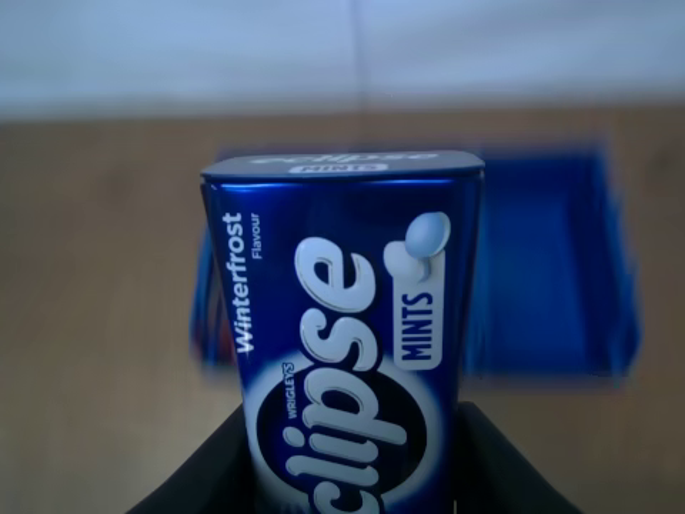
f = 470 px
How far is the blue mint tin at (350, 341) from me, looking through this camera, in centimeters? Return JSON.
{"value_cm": 6.6}

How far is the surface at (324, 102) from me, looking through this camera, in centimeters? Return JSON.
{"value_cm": 48.0}

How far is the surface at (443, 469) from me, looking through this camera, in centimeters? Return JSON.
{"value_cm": 7.0}

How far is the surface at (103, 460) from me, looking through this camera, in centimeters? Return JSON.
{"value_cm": 37.2}

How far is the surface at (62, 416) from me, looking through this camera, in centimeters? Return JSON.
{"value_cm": 39.0}

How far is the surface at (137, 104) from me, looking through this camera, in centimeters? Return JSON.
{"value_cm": 51.1}

